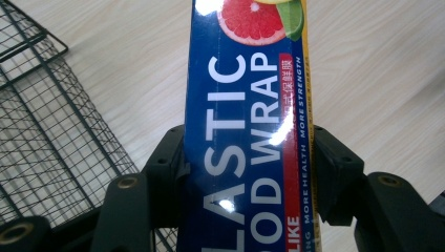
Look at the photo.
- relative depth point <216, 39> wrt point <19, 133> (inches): -7.8
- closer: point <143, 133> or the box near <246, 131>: box near <246, 131>
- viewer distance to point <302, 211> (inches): 2.9
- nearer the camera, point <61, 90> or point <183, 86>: point <61, 90>
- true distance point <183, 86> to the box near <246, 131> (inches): 9.9
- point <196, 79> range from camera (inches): 3.5
